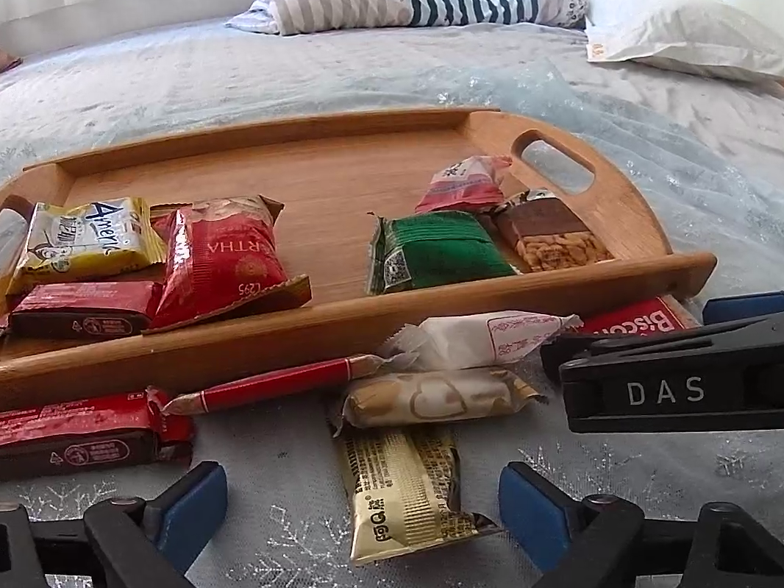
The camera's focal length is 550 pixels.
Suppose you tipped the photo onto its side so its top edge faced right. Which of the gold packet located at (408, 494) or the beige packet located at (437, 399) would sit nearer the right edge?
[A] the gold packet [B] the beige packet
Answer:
B
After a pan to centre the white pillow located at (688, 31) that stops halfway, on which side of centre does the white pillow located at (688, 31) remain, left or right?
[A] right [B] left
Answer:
A
